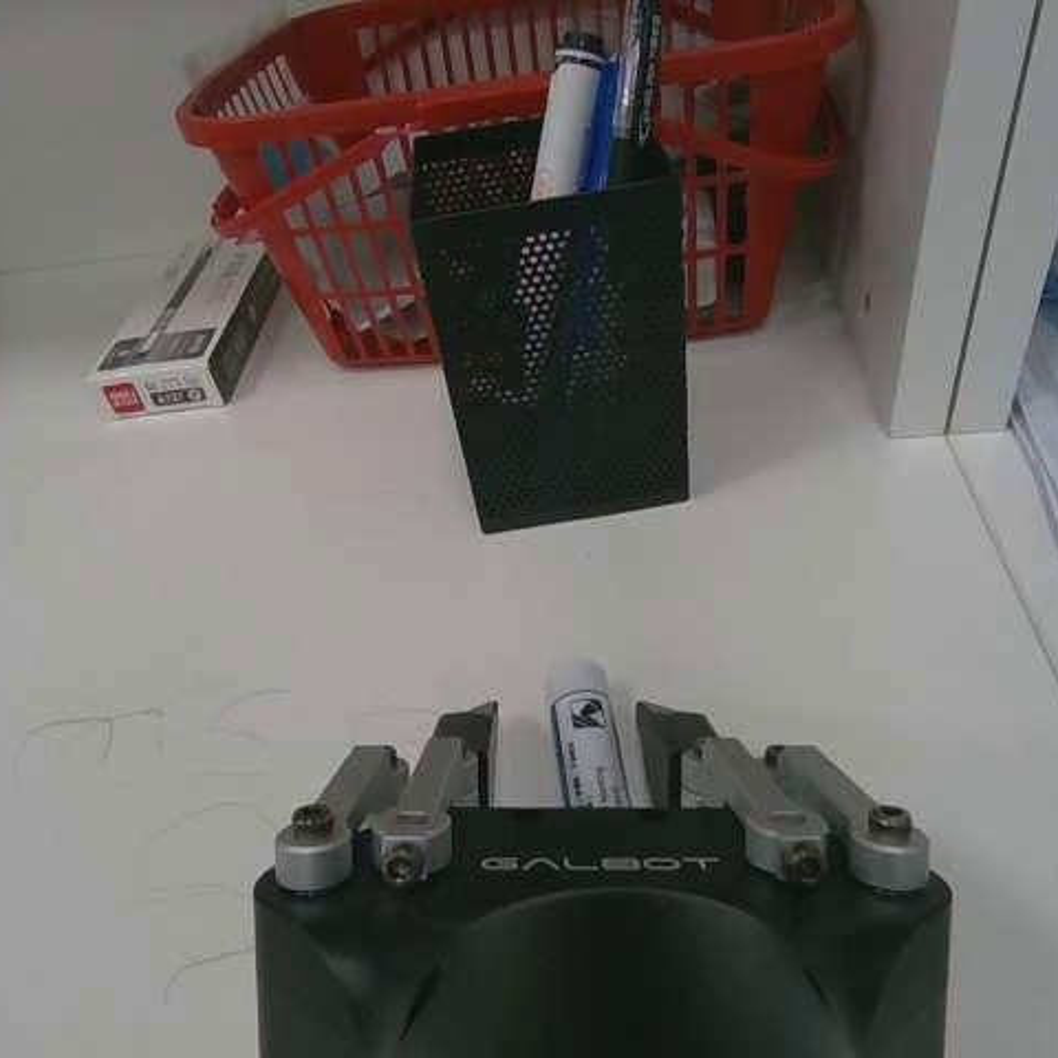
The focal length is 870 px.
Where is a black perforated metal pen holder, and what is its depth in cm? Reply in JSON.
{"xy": [567, 333], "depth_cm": 24.8}
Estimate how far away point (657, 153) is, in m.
0.242
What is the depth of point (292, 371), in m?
0.398
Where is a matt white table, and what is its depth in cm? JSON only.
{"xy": [100, 660], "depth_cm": 27.9}
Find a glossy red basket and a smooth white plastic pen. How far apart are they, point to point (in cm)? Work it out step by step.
Glossy red basket: pixel (384, 153), depth: about 29.7 cm
Smooth white plastic pen: pixel (585, 737), depth: about 21.1 cm
Gap across the image: about 19.2 cm
Depth gap = 29.7 - 21.1 = 8.6 cm
Total distance = sqrt(gap across the image^2 + depth gap^2) = sqrt(19.2^2 + 8.6^2) = 21.0 cm
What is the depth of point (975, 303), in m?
0.264
